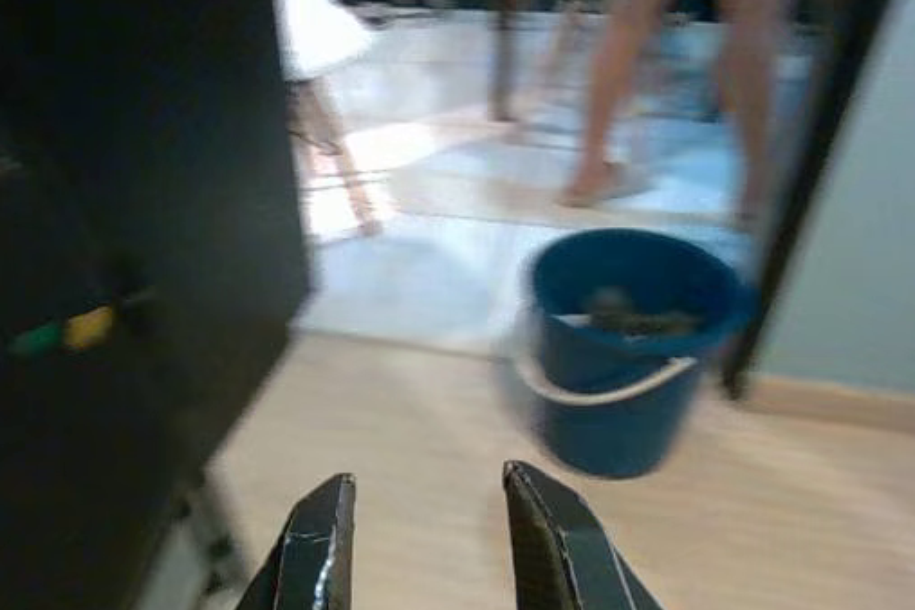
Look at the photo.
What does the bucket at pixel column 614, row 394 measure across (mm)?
233 mm
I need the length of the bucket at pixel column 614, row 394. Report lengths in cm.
33.4 cm
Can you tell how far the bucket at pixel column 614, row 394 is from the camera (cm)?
89.3 cm
